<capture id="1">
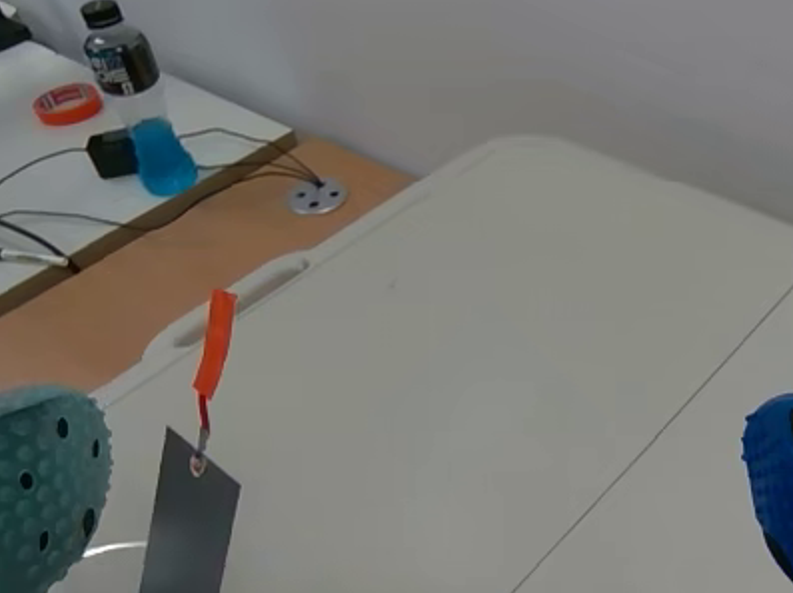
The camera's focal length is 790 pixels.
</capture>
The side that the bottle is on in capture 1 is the left.
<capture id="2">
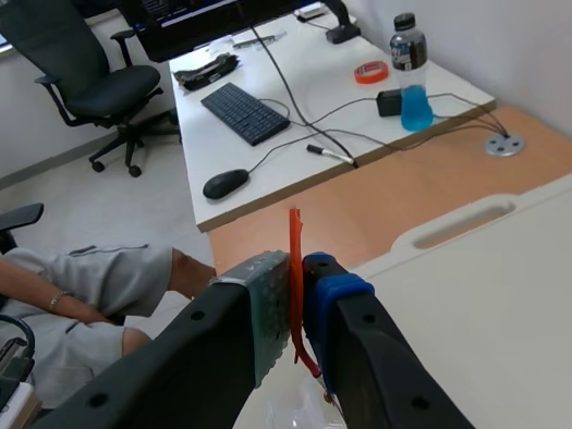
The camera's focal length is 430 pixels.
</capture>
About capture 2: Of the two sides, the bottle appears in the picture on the right.
